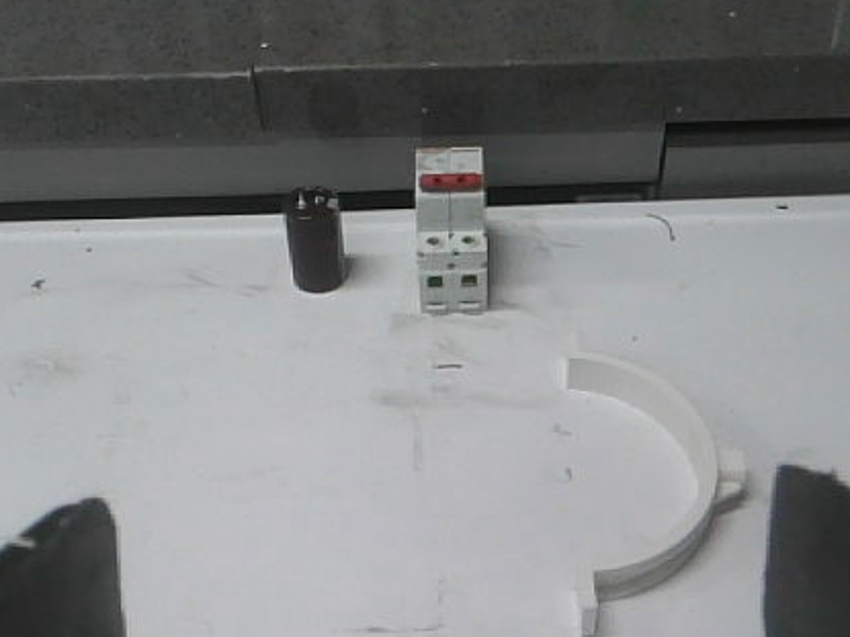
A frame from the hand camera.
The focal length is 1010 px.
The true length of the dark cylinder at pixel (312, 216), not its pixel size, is 5.8 centimetres.
